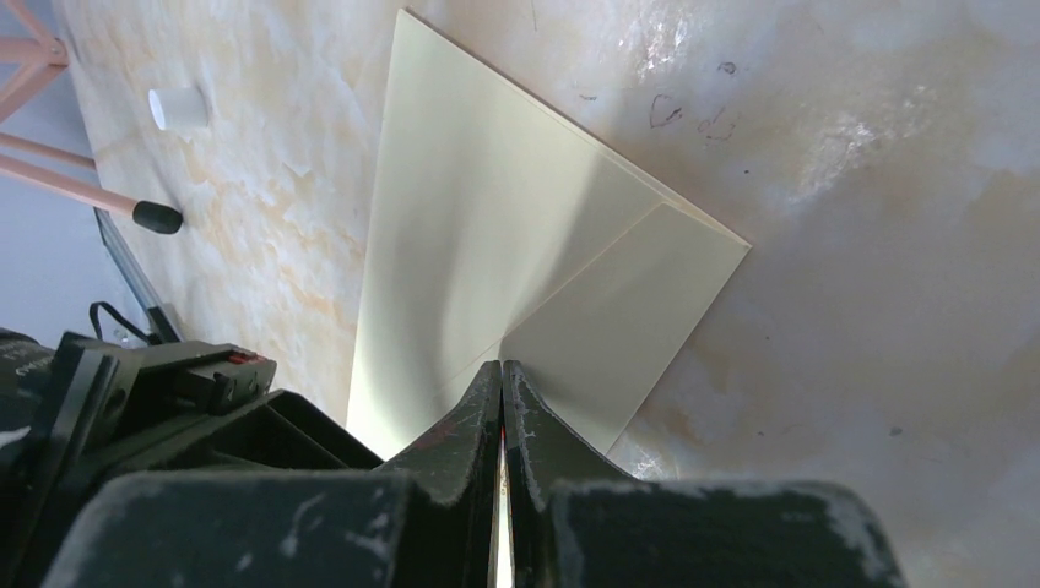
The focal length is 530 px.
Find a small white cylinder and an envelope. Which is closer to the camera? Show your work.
Small white cylinder: at (178, 103), depth ≈ 26.4 cm
Envelope: at (547, 263), depth ≈ 13.1 cm
Depths: 13.1 < 26.4
Closer to the camera: envelope
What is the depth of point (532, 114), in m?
0.120
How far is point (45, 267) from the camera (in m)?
0.659
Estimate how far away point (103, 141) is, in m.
0.496
